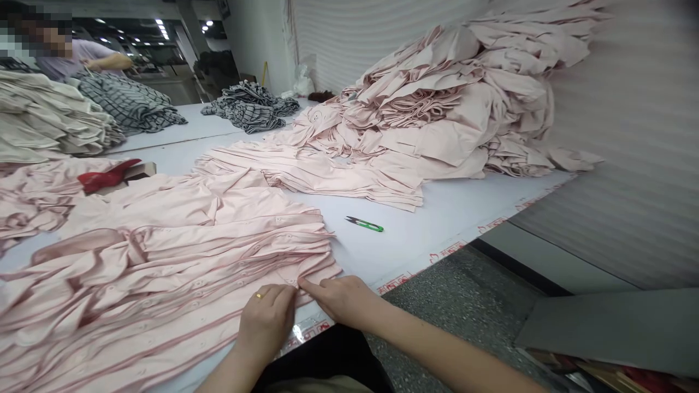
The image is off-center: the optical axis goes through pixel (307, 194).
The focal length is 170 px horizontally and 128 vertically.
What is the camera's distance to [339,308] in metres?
0.25

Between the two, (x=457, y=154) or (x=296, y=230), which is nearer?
(x=296, y=230)

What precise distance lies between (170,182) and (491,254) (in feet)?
6.96

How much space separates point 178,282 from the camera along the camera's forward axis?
0.34 metres

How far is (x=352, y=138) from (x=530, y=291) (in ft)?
5.90

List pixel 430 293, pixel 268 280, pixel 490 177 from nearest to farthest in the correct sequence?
pixel 268 280
pixel 490 177
pixel 430 293

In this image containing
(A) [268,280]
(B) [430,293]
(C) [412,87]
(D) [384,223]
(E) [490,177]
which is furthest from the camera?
(B) [430,293]

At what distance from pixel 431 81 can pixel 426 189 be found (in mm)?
428

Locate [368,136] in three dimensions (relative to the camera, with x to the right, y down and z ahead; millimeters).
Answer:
(268, -337, 749)

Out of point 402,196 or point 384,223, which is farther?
point 402,196

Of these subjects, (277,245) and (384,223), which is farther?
(384,223)

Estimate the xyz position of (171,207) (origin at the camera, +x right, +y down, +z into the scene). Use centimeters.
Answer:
(-34.4, 4.4, 43.1)

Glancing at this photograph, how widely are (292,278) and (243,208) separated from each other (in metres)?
0.27

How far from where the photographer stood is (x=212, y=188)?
0.53 meters

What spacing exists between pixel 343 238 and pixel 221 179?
1.434 ft

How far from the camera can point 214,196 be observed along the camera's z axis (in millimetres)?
512

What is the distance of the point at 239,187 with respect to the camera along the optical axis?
21.42 inches

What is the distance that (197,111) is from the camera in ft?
4.79

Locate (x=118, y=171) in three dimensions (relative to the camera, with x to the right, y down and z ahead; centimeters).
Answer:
(-74.2, -11.8, 66.6)

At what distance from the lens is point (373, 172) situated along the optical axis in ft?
2.00

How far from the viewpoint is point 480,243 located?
1346mm

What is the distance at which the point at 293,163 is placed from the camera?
59.6cm

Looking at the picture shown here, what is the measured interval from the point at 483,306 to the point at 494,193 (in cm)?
110.4
